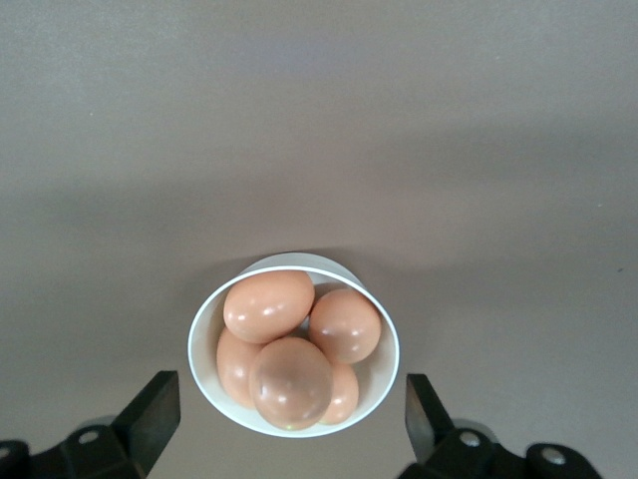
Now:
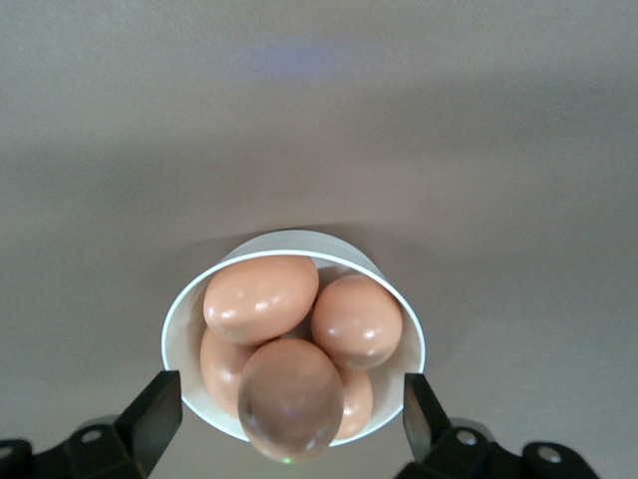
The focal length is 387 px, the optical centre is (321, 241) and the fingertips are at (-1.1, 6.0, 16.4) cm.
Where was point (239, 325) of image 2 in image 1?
[252, 326]
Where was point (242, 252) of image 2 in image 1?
[254, 269]
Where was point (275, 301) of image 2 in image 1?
[280, 307]
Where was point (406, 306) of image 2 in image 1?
[384, 314]
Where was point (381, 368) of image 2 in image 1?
[363, 363]
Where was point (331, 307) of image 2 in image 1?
[324, 313]
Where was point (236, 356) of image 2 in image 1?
[248, 352]
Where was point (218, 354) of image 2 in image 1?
[233, 351]
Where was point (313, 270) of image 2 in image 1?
[310, 285]
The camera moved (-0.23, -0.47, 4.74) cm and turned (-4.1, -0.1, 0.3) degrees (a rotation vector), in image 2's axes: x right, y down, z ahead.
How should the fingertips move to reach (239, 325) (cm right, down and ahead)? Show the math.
Match in image 1: (252, 326)
Lens distortion: small
Without the rotation = (252, 326) rotated by (4.1, 0.1, -0.3) degrees = (254, 298)
Shift in y = 298 − 325 = -27 px
Pixels from centre = 298 − 241 = 57 px
Depth = (focal length × move down − pixels from centre × move ahead) ÷ shift = (387 × (-0.47) − 57 × 4.74) ÷ (-27) = (-181.89 − 270.18) ÷ (-27) = -452.07 ÷ (-27) = 16.7 cm
Right of the camera = (x − centre x) × depth ÷ focal length = (239 − 321) × 16.7 ÷ 387 = -3.5 cm
Down from the camera = (y − centre y) × depth ÷ focal length = (325 − 241) × 16.7 ÷ 387 = 3.6 cm
From the fingertips = (right, down, depth) − fingertips = (-3.5, 3.6, 16.7) − (-1.1, 6.0, 16.4) = (-2.4, -2.4, 0.3) cm
Would the fingertips close on that exact spot? no
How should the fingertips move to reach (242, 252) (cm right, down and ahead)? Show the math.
Match in image 1: (254, 269)
Lens distortion: small
Without the rotation = (254, 269) rotated by (4.1, 0.1, -0.3) degrees = (255, 242)
Shift in x = 255 − 242 = 13 px
Pixels from centre = 255 − 321 = -66 px
Depth = (focal length × move right − pixels from centre × move ahead) ÷ shift = (387 × (-0.23) − (-66) × 4.74) ÷ 13 = (-89.01 − (-312.84)) ÷ 13 = 223.83 ÷ 13 = 17.2 cm
Right of the camera = (x − centre x) × depth ÷ focal length = (242 − 321) × 17.2 ÷ 387 = -3.5 cm
Down from the camera = (y − centre y) × depth ÷ focal length = (252 − 241) × 17.2 ÷ 387 = 0.5 cm
From the fingertips = (right, down, depth) − fingertips = (-3.5, 0.5, 17.2) − (-1.1, 6.0, 16.4) = (-2.4, -5.5, 0.8) cm
Would the fingertips close on that exact spot? no
